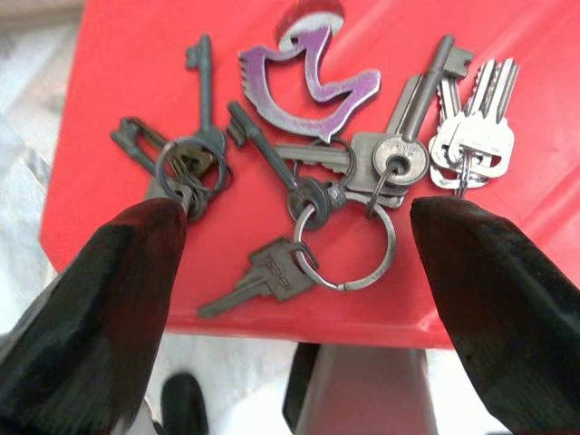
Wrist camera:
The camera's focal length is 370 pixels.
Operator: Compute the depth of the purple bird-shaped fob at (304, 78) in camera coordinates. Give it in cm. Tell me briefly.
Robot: About 13.8 centimeters.
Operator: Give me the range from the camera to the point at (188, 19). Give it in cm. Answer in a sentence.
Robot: It's roughly 16.4 centimeters from the lens.
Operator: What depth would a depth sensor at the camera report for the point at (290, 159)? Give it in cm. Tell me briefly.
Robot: Looks like 12.5 centimeters.
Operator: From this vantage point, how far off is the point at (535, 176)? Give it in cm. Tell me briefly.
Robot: 10.8 centimeters.
